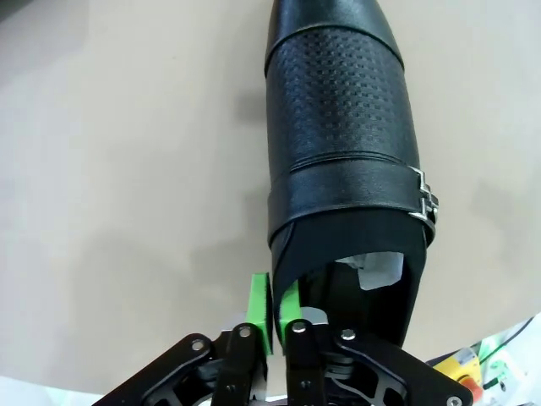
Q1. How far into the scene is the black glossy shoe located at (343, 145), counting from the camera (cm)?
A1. 12.0 centimetres

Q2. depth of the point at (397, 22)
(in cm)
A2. 17.7 centimetres

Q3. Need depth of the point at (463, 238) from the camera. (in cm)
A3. 21.8 centimetres

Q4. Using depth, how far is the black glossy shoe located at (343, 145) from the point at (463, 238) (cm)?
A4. 16.9 centimetres

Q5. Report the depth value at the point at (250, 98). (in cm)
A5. 18.9 centimetres

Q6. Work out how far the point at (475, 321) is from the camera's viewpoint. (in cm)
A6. 24.0 centimetres

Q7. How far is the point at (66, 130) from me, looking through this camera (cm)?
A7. 18.8 centimetres

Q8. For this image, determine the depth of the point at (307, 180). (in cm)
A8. 12.2 centimetres

